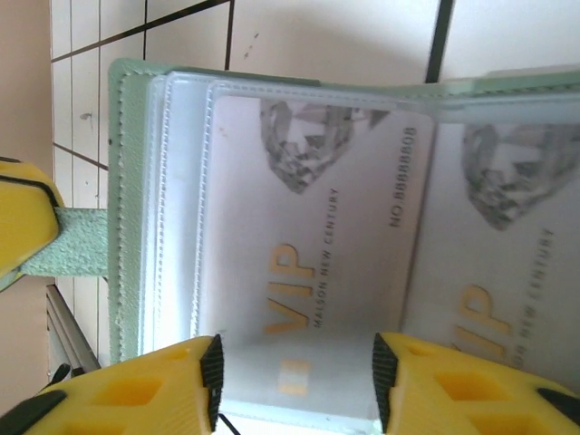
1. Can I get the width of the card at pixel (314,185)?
about 5.4 cm
